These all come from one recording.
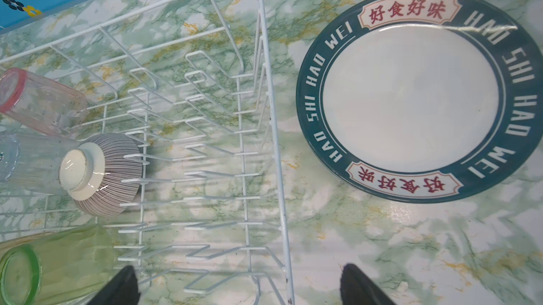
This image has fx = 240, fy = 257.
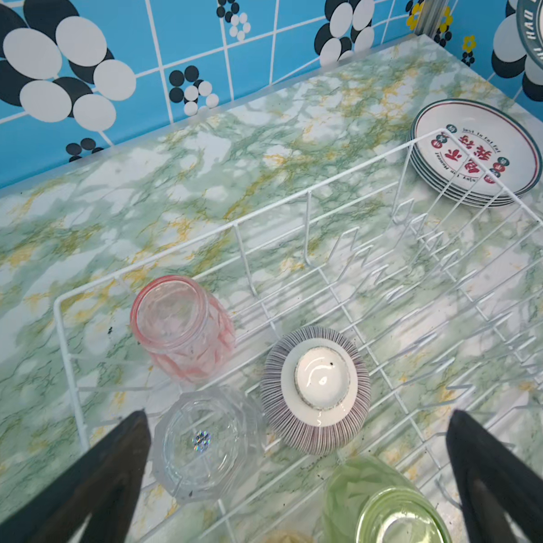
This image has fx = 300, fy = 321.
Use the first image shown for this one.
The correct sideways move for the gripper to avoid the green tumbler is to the right.
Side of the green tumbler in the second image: right.
